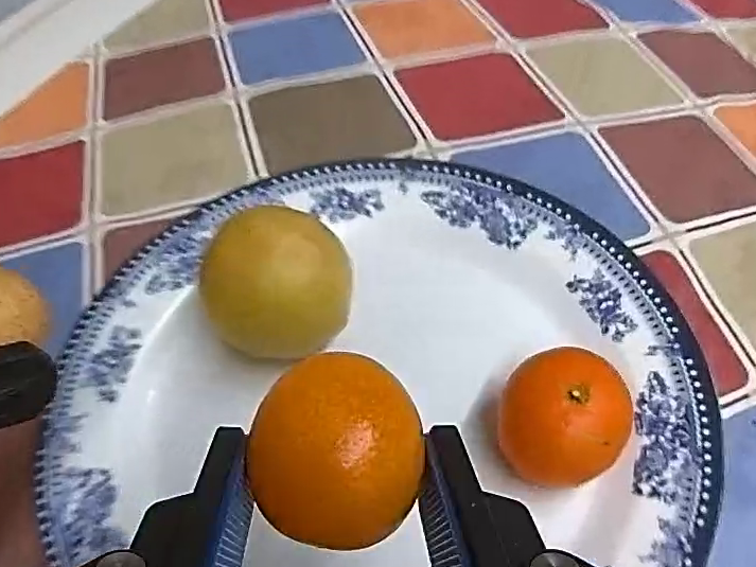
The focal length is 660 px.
Between the small tangerine and the orange, the one that comes first in depth is the orange.
In the real scene, the orange at (334, 449) and the small tangerine at (567, 415) are separated by 89 millimetres, point to point.
Measured across, the orange comes to 31 millimetres.
